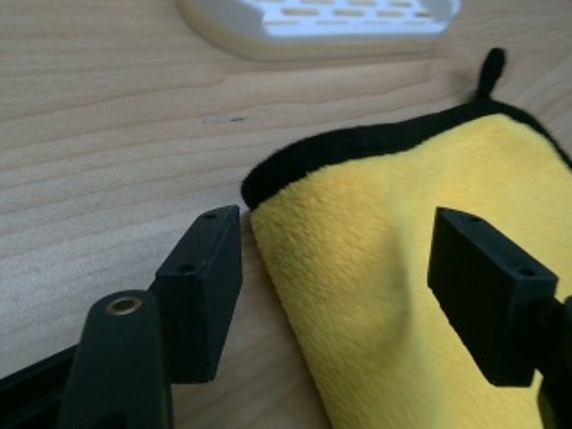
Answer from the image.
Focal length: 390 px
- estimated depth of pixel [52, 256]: 0.106 m
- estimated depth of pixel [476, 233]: 0.084 m
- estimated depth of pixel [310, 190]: 0.112 m
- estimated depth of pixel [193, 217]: 0.126 m
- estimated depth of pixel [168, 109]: 0.145 m
